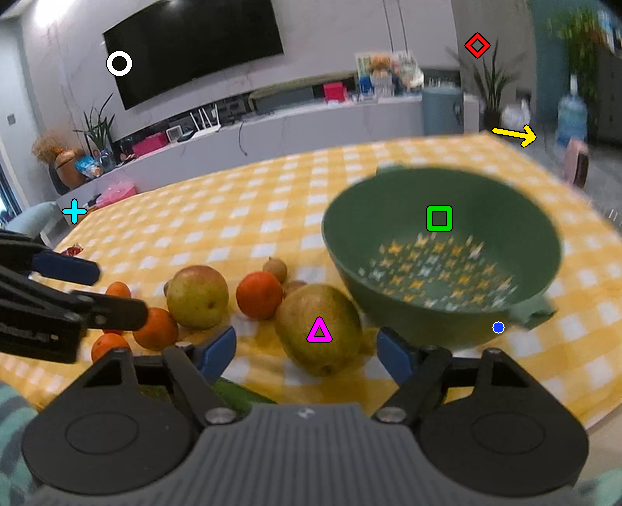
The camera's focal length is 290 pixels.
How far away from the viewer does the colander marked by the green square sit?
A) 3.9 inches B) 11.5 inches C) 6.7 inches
B)
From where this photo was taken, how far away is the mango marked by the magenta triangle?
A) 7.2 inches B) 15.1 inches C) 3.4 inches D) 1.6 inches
A)
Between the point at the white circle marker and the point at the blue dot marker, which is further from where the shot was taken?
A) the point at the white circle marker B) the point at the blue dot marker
A)
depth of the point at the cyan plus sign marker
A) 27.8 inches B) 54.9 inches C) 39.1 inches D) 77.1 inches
D)
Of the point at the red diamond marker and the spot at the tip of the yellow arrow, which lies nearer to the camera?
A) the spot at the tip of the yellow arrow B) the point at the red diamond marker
B)
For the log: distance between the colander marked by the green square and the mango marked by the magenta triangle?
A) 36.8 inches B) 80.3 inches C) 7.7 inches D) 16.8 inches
C)
